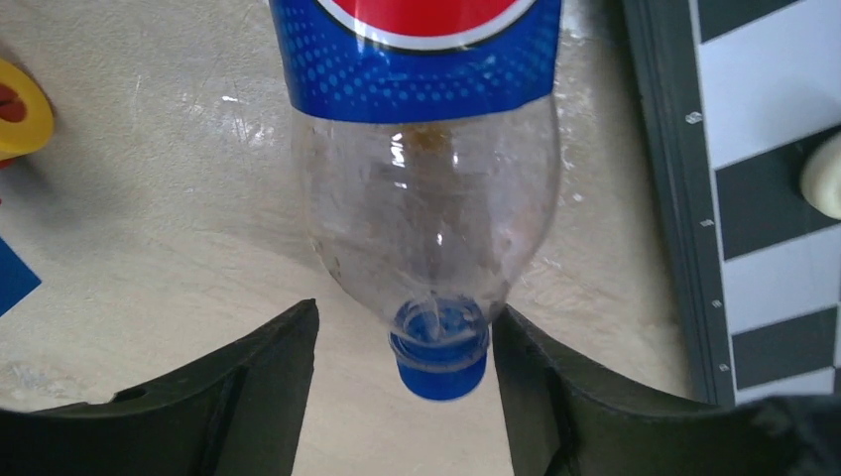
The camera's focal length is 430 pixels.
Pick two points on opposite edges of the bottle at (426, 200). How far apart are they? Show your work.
Physical span ≈ 8.4 cm
Edge pixels: (304, 200), (555, 200)
Apparent span = 555 - 304 = 251 px
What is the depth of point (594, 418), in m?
0.063
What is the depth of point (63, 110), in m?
0.128
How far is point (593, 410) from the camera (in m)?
0.063
